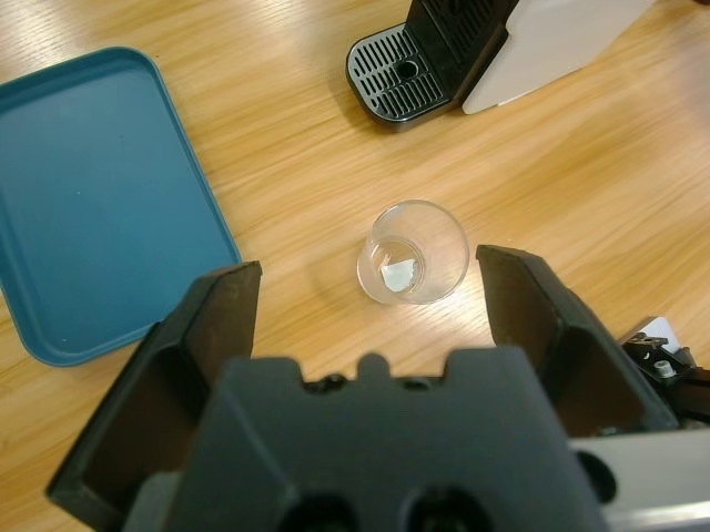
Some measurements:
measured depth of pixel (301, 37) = 30.9 centimeters
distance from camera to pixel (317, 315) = 28.8 centimeters
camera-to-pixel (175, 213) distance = 27.7 centimeters
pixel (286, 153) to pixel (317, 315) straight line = 14.8 centimeters
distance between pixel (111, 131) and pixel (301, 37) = 18.9 centimeters
